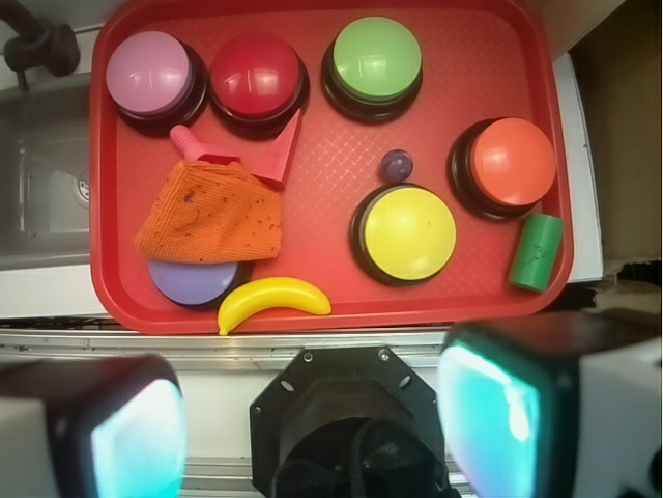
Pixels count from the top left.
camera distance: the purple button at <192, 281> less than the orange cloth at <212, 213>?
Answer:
no
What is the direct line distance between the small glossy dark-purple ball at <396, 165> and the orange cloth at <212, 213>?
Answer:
14.5cm
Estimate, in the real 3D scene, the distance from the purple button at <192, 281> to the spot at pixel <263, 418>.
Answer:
12.2cm
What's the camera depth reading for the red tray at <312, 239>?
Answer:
29.0cm
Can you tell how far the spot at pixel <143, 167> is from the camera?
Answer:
29.2cm
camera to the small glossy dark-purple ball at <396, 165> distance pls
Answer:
26.8cm
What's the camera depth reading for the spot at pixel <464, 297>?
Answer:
29.1cm
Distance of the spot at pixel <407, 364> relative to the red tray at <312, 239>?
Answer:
13.0cm
